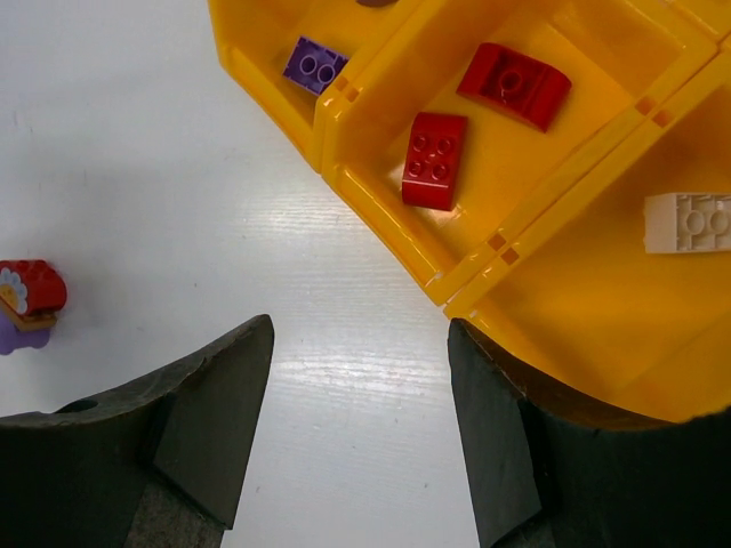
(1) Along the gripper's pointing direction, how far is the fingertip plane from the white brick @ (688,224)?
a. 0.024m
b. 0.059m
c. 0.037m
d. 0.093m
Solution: d
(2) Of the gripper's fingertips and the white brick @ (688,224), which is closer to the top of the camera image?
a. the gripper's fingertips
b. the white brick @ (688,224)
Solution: b
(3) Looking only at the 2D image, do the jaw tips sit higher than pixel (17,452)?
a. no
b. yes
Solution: b
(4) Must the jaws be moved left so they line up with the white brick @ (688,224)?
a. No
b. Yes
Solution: a
